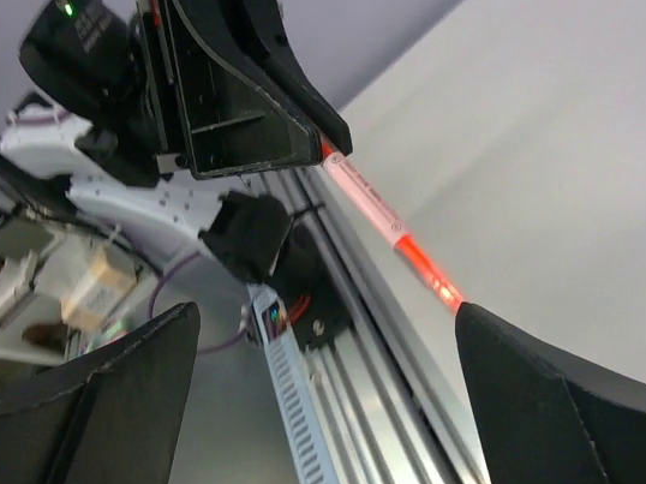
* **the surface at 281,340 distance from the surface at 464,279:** 0.229 m
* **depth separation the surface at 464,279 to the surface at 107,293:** 0.423 m
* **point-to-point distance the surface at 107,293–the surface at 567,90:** 0.800 m
